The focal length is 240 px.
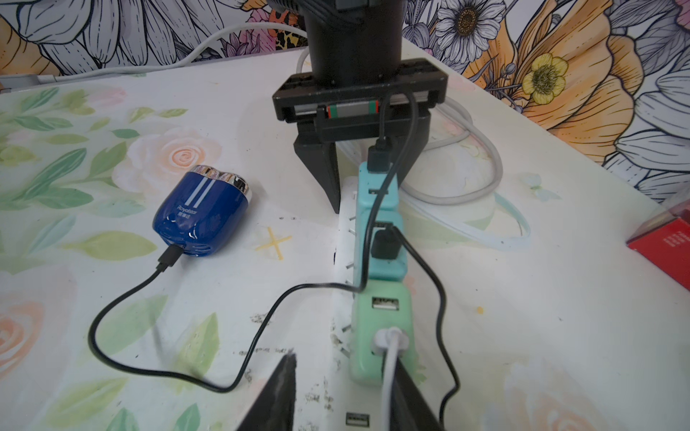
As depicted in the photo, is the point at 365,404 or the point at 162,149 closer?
the point at 365,404

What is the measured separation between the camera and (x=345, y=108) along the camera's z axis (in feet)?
0.474

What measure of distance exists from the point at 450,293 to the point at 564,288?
11.1cm

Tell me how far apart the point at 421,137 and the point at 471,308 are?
134 millimetres

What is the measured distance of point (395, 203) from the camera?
0.468 feet

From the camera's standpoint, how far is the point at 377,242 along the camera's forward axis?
0.122m

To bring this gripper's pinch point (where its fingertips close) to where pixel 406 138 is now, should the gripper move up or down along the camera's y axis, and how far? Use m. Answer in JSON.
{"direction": "up", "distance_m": 0.103}

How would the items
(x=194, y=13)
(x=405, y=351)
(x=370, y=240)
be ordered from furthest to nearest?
(x=194, y=13), (x=370, y=240), (x=405, y=351)

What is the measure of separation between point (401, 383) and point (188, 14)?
1.700 ft

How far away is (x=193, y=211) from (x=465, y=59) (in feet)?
1.738

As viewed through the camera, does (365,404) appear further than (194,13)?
No

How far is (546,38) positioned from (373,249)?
1.502 ft

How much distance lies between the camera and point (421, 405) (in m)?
0.066

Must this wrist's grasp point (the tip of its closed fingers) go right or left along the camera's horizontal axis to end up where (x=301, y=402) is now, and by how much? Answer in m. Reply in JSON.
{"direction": "left", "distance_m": 0.023}

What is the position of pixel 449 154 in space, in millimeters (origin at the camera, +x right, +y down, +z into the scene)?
(138, -82, 300)

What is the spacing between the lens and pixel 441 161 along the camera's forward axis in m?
0.291

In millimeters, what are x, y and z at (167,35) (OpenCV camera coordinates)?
(-261, -272, 369)

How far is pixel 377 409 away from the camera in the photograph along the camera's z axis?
0.150 meters

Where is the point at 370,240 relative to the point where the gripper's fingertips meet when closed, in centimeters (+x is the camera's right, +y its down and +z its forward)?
(1.6, -4.3, 2.9)

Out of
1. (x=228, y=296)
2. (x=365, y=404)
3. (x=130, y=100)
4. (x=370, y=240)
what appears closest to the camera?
(x=370, y=240)

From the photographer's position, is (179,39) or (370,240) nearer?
(370,240)

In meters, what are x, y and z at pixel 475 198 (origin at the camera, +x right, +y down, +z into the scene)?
(0.148, -0.027, 0.261)

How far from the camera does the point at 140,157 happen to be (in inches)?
9.46

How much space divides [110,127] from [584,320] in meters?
0.485

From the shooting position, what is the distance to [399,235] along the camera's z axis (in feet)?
0.399

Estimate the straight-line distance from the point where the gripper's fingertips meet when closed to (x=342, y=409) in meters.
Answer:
0.076

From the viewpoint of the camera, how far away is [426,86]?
0.447ft
